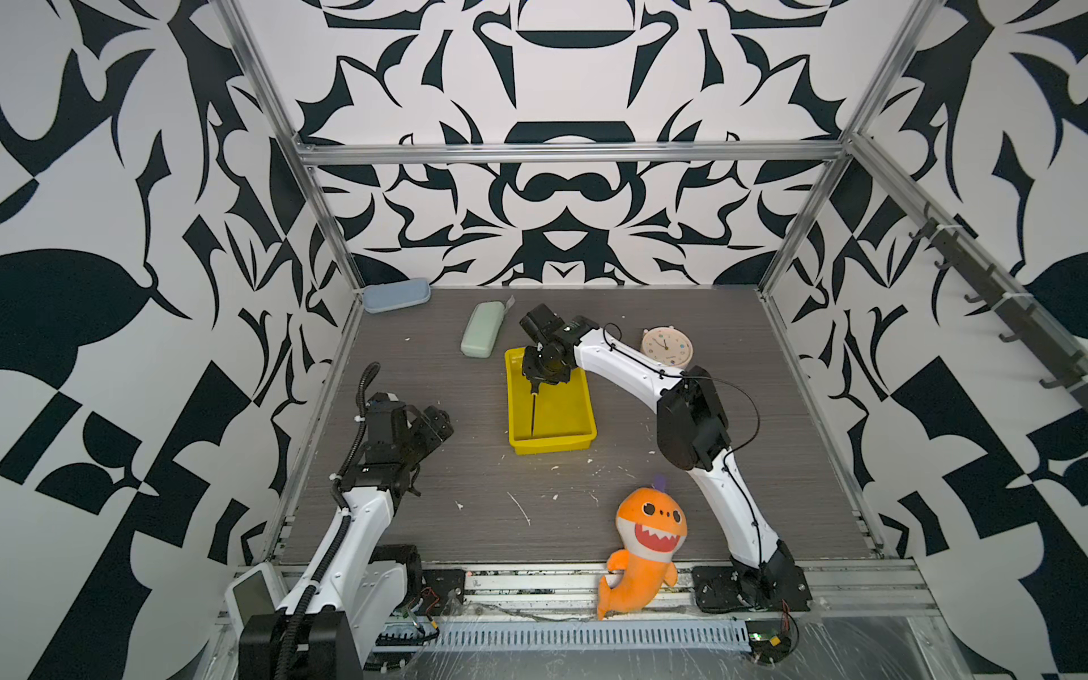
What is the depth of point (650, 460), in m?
0.91
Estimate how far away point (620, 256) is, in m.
1.21
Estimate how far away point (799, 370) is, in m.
1.12
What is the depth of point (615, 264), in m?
1.22
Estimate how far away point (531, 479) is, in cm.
89.2
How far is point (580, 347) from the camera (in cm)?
70.0
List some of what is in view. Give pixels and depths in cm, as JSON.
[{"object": "green zippered case", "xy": [481, 334], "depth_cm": 108.5}, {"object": "orange shark plush toy", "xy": [650, 519], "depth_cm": 75.1}]
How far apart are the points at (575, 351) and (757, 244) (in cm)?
75.2
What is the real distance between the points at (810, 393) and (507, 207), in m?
0.89
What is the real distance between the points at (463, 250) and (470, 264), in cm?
5.3
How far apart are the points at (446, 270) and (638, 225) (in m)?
0.55
